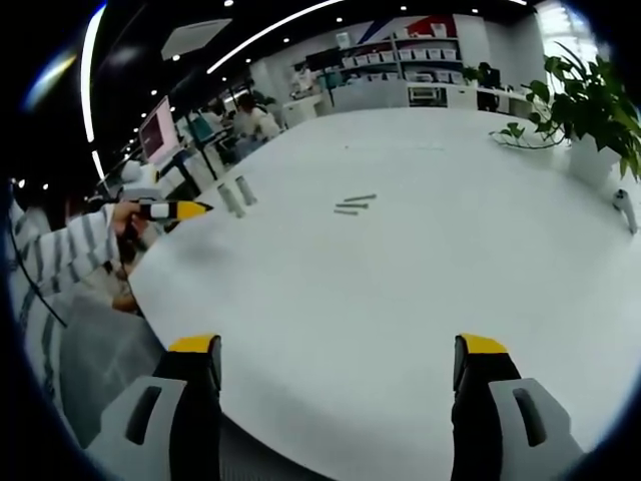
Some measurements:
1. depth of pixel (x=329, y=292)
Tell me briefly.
The depth of pixel (x=329, y=292) is 22 centimetres.
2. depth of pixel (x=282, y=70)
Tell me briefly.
The depth of pixel (x=282, y=70) is 389 centimetres.
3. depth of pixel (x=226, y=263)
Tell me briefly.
The depth of pixel (x=226, y=263) is 31 centimetres.
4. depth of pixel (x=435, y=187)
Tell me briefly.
The depth of pixel (x=435, y=187) is 31 centimetres.
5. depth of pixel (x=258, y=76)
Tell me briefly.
The depth of pixel (x=258, y=76) is 401 centimetres.
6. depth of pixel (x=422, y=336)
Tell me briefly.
The depth of pixel (x=422, y=336) is 16 centimetres.
